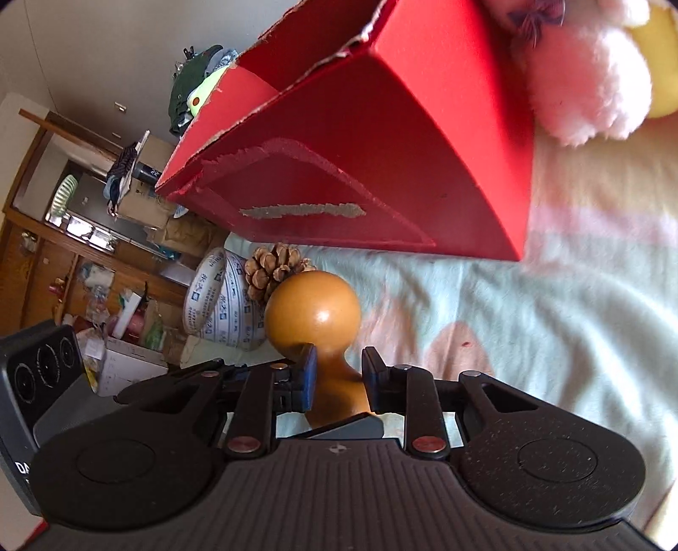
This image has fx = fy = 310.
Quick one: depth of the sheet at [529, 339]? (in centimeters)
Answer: 11.6
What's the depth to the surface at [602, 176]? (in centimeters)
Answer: 10.7
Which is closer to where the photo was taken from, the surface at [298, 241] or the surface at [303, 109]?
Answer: surface at [303, 109]
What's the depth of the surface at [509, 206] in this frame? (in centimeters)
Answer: 11.2
